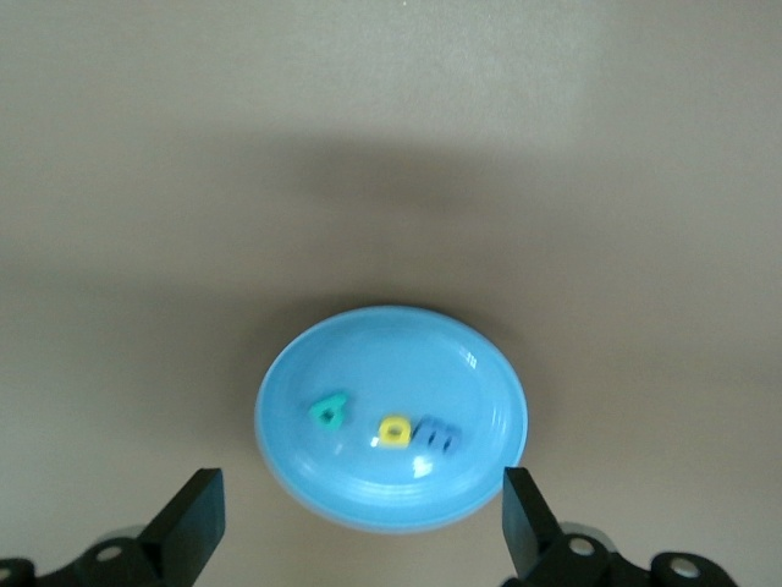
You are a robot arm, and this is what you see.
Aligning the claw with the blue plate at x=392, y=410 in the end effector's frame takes 0.3 inches to the right and 1.6 inches down.
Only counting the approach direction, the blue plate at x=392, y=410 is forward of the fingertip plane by 7.7 inches.
